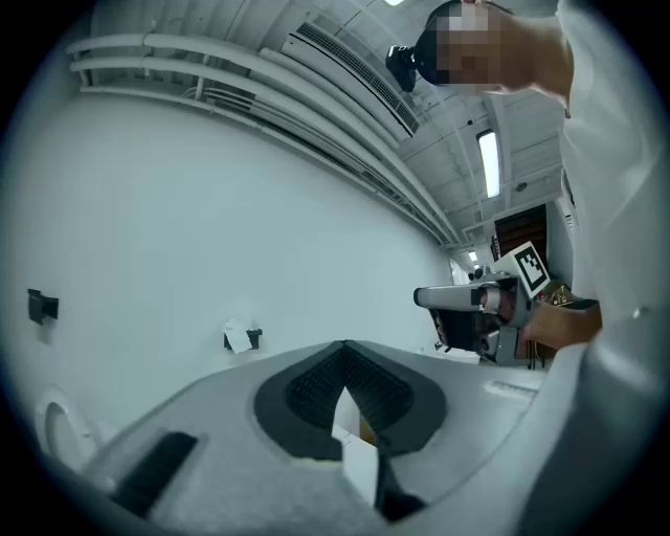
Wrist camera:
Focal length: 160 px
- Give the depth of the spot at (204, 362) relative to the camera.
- That's 55.6 centimeters.
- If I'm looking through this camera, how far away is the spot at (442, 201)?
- It's roughly 234.9 centimeters from the lens.
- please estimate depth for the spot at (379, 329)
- Close to 139.3 centimeters.
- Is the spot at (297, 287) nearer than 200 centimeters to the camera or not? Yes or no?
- Yes
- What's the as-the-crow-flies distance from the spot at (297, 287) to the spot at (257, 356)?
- I'd say 46.9 centimeters.
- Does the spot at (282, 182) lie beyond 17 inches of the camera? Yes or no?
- Yes
